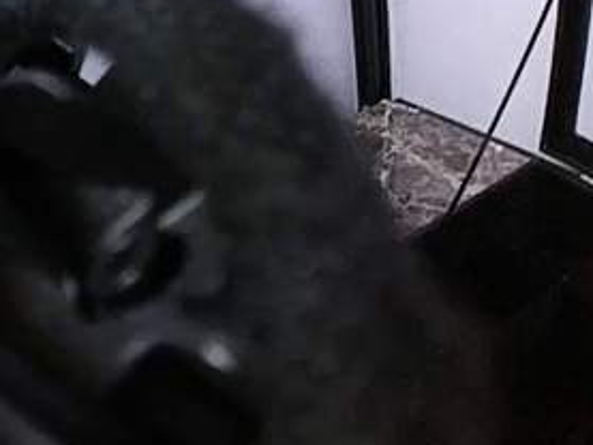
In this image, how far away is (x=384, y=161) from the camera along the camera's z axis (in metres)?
0.70

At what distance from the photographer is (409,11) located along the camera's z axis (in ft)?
2.51

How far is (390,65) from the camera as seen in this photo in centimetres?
82.7

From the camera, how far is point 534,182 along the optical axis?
54.0 cm

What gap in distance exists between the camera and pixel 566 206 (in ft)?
1.73

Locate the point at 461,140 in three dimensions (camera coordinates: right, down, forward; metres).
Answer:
(0.166, -0.079, 0.724)

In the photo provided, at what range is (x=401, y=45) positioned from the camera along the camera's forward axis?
799 mm

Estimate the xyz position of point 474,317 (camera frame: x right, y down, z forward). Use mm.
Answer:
(113, 62, 457)

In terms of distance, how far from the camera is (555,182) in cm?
53.9

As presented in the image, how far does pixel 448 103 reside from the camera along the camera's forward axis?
78.5cm

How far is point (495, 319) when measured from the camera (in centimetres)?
45.4
